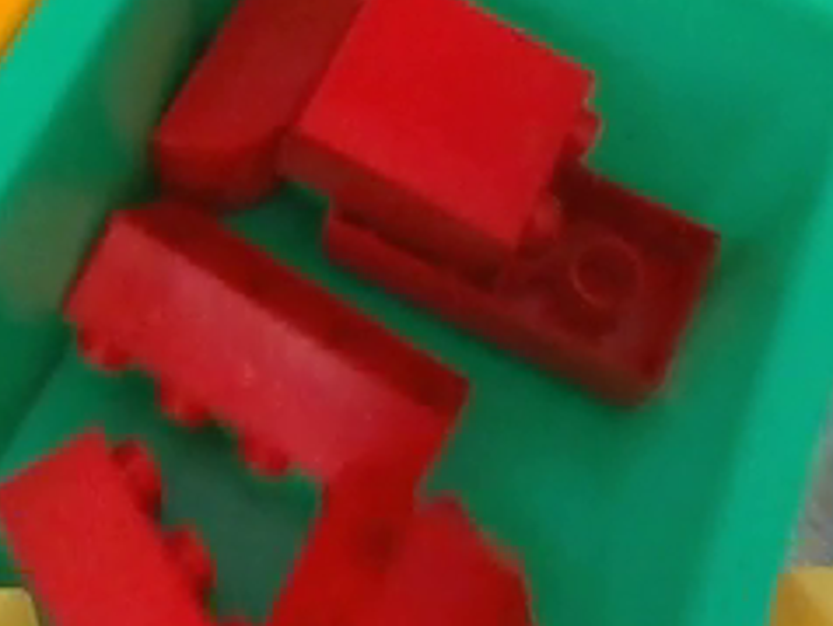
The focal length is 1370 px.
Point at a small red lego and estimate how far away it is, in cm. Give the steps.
Position in the image: (250, 351)
Endpoints: (93, 254), (426, 467)
Apparent size = √((426 - 93)² + (467 - 254)²) = 395 px
Physical size ≈ 6.4 cm
Distance = focal length × physical size / apparent size = 1370 × 6.4 / 395 = 22.2 cm
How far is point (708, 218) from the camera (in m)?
0.242
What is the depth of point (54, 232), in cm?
20.4
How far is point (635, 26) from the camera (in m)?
0.221
